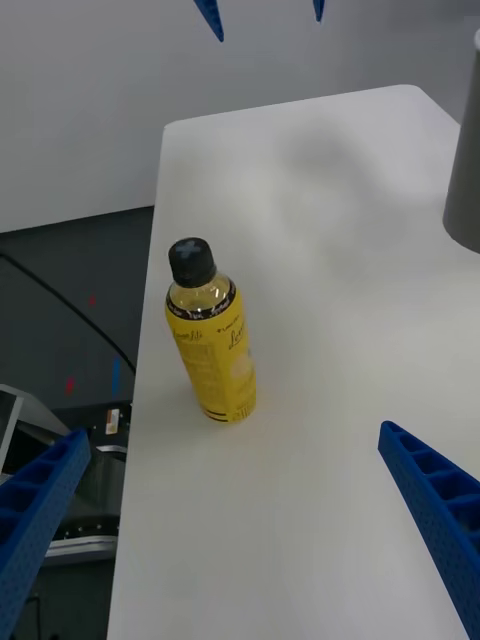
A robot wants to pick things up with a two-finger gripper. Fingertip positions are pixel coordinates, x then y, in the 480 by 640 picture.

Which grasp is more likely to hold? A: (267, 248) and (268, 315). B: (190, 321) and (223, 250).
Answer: B

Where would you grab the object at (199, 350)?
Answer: [[157, 288], [235, 275]]

